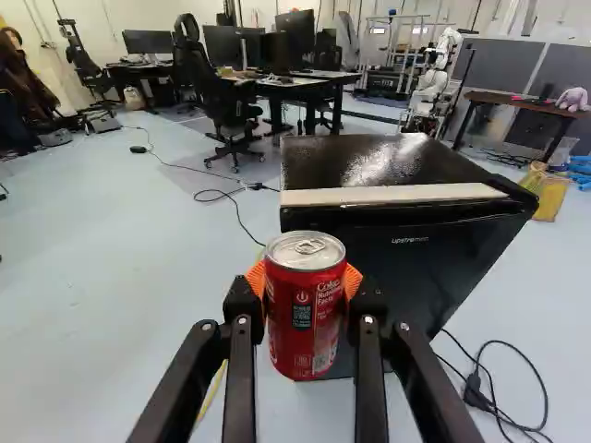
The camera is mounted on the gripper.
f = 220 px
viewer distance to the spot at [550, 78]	232.2 centimetres
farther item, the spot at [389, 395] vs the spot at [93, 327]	the spot at [93, 327]
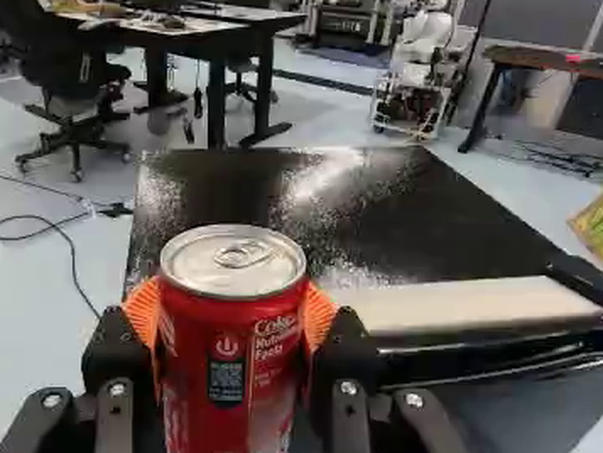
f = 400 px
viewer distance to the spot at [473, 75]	336.1 centimetres
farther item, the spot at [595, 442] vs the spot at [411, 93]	the spot at [411, 93]
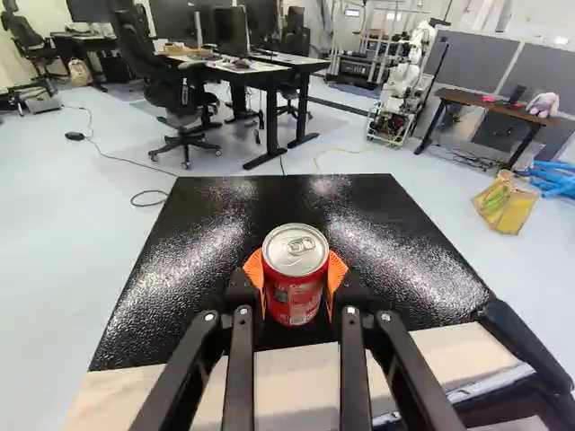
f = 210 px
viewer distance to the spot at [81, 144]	215.4 centimetres
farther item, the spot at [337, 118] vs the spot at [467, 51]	the spot at [337, 118]
